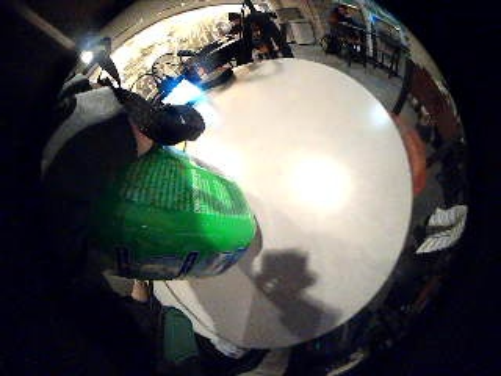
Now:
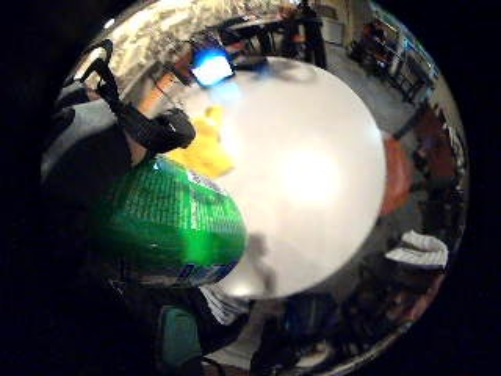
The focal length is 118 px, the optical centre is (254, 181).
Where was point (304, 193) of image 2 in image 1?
[281, 215]
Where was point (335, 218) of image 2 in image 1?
[343, 246]
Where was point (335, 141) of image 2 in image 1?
[317, 126]
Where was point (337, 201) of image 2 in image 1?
[341, 216]
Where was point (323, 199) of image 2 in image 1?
[315, 220]
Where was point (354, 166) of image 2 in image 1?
[356, 151]
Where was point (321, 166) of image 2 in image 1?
[302, 167]
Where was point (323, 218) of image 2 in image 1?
[320, 251]
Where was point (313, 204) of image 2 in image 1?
[299, 231]
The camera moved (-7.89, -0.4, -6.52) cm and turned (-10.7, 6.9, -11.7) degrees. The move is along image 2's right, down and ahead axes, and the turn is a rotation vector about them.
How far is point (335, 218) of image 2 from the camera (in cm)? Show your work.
Match in image 1: (343, 246)
Lens distortion: too large to triangulate
Depth by eye: about 17.2 cm
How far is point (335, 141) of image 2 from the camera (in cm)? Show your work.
Match in image 1: (317, 126)
Lens distortion: too large to triangulate
Depth by eye: about 20.0 cm
